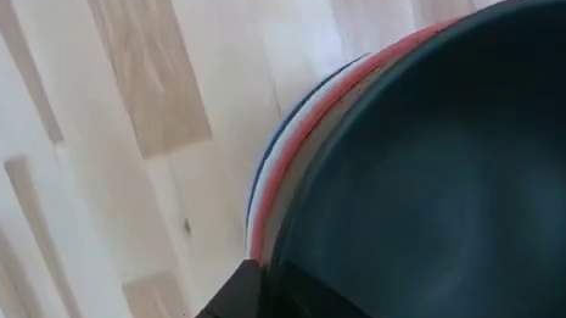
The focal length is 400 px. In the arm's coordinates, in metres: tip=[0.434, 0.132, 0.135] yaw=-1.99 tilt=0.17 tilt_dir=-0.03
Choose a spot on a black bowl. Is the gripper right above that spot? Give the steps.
Black bowl: pixel (443, 191)
Spot straight below the gripper: (257, 188)
Offset right in the picture ≈ 0.073 m
Offset up in the picture ≈ 0.013 m
Picture right, in the arm's axes = (cos(yaw), sin(yaw)) = (cos(-1.99), sin(-1.99)) = (-0.407, -0.913)
Picture up, in the arm's axes = (-sin(yaw), cos(yaw)) = (0.913, -0.407)
Move = offset right × picture right + offset up × picture up = 0.073 × (-0.407, -0.913) + 0.013 × (0.913, -0.407) = (-0.018, -0.072) m
New position = tip + move = (0.434, 0.132) + (-0.018, -0.072) = (0.416, 0.060) m
Distance to move = √((-0.018)² + (-0.072)²) = 0.074 m
Lined up (within 0.02 m)? 0.074 ≥ 0.02, so no
